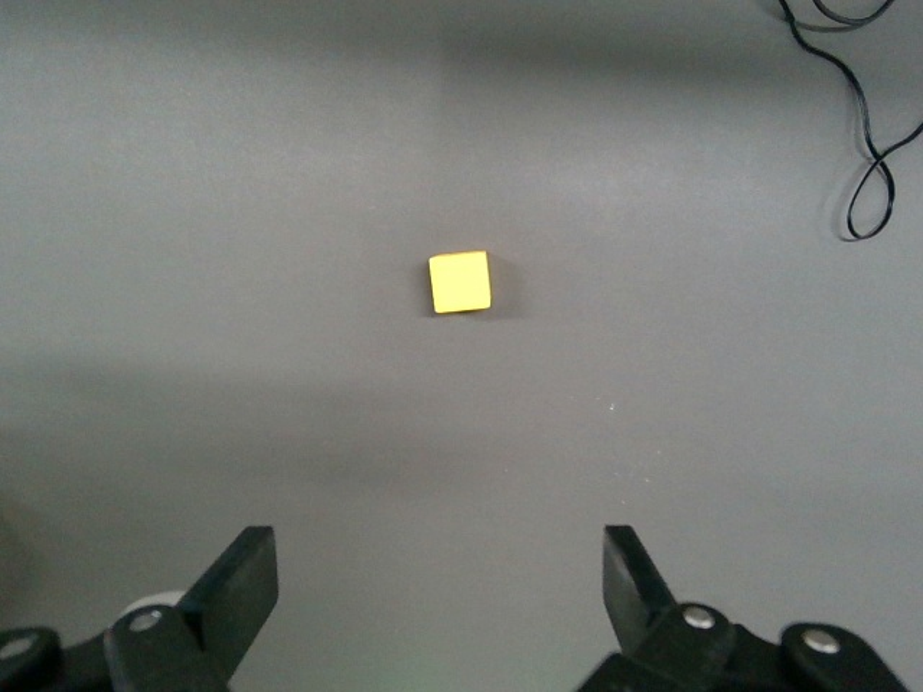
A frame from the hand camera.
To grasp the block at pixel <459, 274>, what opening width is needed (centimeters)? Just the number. 5.3
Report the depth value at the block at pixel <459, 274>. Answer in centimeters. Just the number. 49.6
